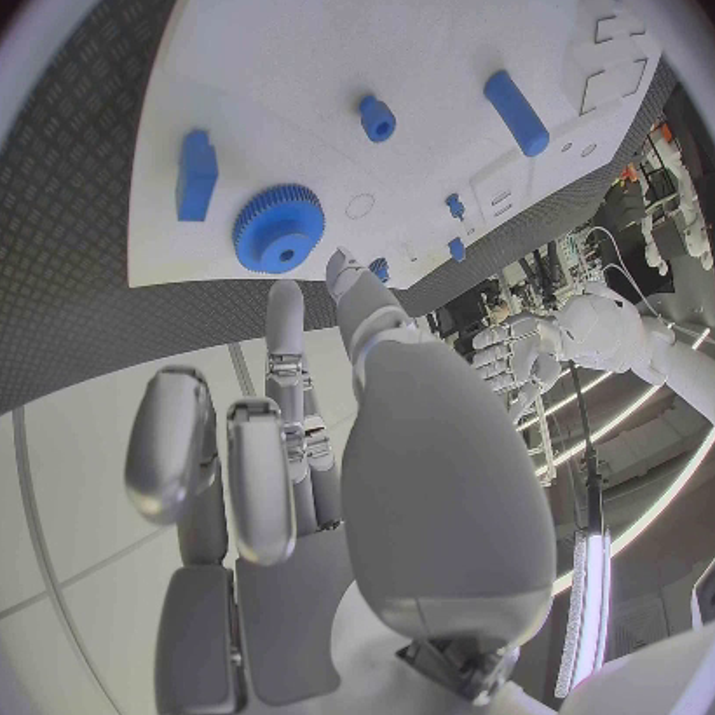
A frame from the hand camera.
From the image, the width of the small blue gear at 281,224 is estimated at 0.06 meters.
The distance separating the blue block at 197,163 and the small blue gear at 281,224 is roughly 0.06 meters.
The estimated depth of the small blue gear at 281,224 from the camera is 0.12 meters.
